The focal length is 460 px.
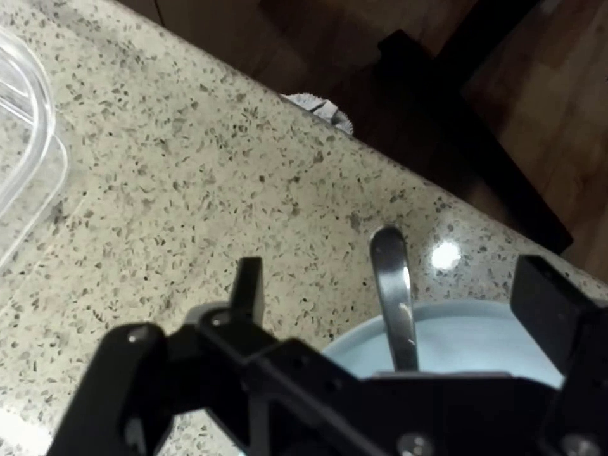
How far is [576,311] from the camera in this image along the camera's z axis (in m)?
0.123

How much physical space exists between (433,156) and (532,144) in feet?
0.908

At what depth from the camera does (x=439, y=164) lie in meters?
1.187

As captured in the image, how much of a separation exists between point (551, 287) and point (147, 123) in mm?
212

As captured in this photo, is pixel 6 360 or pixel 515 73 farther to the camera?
pixel 515 73

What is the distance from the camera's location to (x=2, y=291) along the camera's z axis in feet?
0.764

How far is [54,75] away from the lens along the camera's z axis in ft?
0.832

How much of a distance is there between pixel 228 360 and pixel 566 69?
1460 millimetres

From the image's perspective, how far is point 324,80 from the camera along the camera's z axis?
3.912ft

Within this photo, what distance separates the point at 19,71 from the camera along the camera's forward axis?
0.631 feet

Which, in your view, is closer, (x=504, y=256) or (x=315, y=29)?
(x=504, y=256)

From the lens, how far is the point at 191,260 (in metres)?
0.246

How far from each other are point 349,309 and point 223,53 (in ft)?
3.457

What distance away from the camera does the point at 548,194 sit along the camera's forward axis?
1206 millimetres

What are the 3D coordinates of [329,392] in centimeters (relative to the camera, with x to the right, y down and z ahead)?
(0.5, 2.9, 8.3)

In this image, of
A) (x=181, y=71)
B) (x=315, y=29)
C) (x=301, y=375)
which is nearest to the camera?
(x=301, y=375)

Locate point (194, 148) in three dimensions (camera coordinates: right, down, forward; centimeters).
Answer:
(-6.0, -4.4, 25.6)

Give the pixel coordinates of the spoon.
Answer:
(396, 297)
